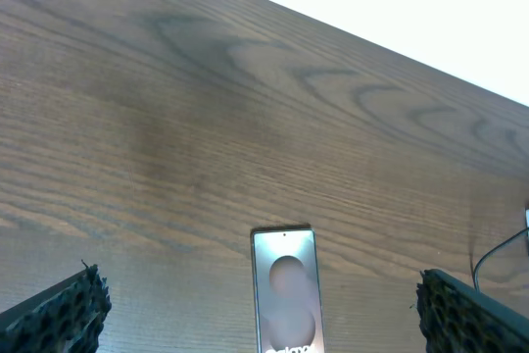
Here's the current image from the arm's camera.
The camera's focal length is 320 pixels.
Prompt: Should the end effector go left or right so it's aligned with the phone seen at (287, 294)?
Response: Right

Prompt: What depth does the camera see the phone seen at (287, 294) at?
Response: 351 mm

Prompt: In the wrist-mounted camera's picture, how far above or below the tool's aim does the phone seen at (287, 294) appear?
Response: Down by 199 mm

